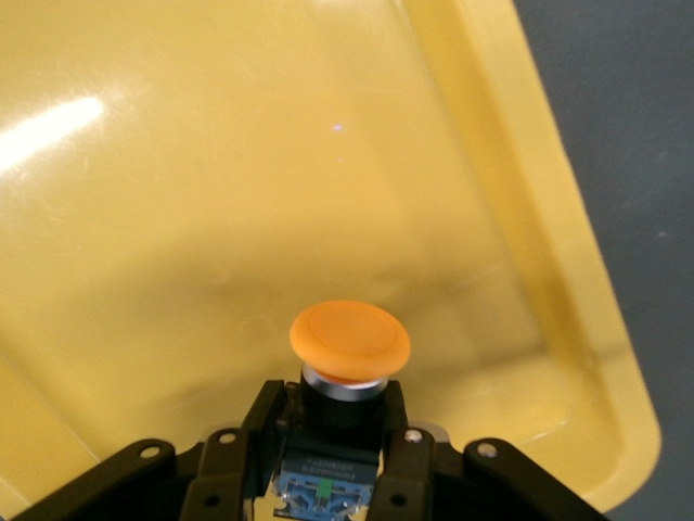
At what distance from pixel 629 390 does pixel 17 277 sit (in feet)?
0.838

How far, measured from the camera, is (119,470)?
10.1 centimetres

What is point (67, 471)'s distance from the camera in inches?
7.57

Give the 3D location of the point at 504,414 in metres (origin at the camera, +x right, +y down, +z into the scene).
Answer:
(0.073, 0.072, 0.198)

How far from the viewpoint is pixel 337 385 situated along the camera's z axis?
0.130 m

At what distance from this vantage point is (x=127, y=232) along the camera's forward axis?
16.7 centimetres

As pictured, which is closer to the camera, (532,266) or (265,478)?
(265,478)

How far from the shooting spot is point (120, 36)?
0.144 m

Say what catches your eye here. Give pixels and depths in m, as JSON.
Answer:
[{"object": "orange-capped button", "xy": [349, 339], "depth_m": 0.136}]

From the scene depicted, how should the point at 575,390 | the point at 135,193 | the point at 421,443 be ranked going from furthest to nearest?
the point at 575,390, the point at 135,193, the point at 421,443

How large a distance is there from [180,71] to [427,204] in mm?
103

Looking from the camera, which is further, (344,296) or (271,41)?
(344,296)

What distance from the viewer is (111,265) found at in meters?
0.171

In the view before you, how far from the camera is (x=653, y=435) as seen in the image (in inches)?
6.79

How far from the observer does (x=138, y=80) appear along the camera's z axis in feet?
0.488

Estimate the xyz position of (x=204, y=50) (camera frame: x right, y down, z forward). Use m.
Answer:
(-0.051, -0.074, 0.146)

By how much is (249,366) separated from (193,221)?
0.068m

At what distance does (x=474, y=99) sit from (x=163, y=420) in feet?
0.633
